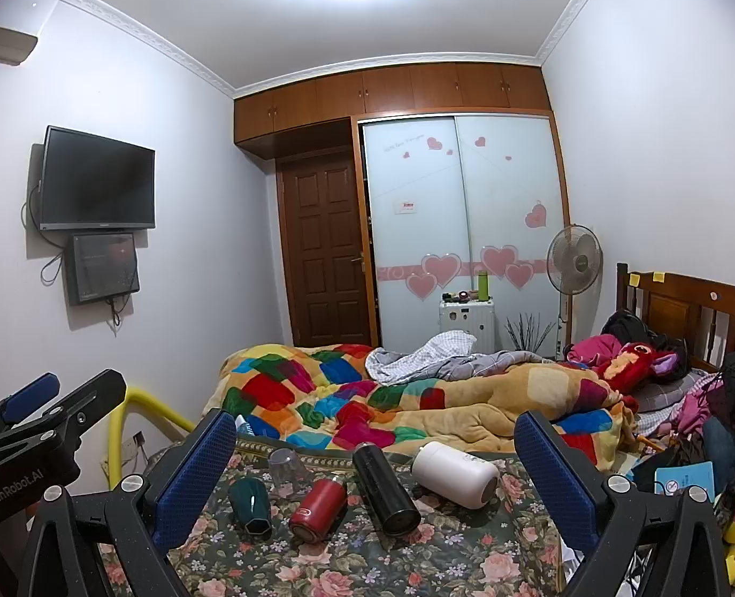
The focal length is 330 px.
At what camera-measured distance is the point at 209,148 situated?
1.99 metres

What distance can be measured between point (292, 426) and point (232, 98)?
103.24 inches

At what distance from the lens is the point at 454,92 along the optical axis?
2028 millimetres

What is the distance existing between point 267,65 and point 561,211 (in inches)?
94.67

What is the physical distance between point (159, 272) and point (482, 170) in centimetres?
214.2

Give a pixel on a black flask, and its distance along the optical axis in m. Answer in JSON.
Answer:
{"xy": [385, 489], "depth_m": 0.437}

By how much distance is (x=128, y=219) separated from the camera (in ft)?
3.96

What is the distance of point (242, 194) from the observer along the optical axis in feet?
8.20

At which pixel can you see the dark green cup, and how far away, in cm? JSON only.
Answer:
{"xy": [250, 497], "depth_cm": 43.4}

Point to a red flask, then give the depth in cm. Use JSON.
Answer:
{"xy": [317, 509], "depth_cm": 41.1}

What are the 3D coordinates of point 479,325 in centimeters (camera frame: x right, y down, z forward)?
(68.0, 15.9, 193.8)

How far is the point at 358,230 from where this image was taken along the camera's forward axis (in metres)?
2.89

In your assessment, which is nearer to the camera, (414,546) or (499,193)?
(414,546)

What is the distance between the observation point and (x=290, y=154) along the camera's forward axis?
286.7 centimetres

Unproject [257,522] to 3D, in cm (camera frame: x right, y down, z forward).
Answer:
(-17.2, 34.2, 40.4)

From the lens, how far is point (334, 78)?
2.14 m

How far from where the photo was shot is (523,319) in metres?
2.17

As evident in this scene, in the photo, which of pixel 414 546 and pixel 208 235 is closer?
pixel 414 546

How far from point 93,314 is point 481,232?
2.32 m

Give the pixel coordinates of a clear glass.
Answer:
[286, 463]

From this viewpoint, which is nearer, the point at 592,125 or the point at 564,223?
the point at 592,125

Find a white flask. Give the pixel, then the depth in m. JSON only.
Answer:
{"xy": [456, 474], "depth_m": 0.432}
